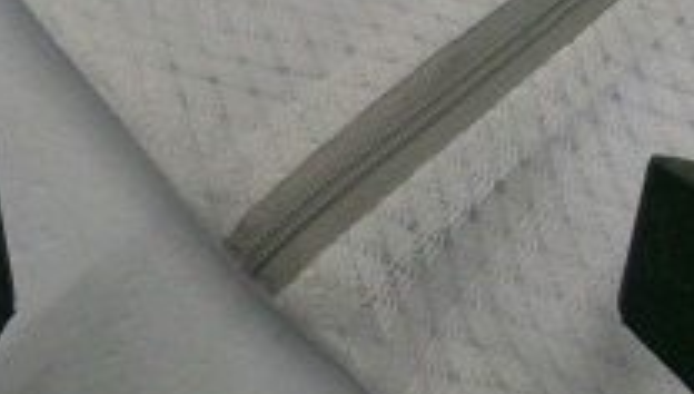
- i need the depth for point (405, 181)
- 11.0 cm.
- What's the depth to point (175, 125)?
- 12.6 cm.
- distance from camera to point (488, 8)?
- 13.4 cm.
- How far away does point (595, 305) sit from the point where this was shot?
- 10.9 cm.
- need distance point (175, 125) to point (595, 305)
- 7.4 cm.
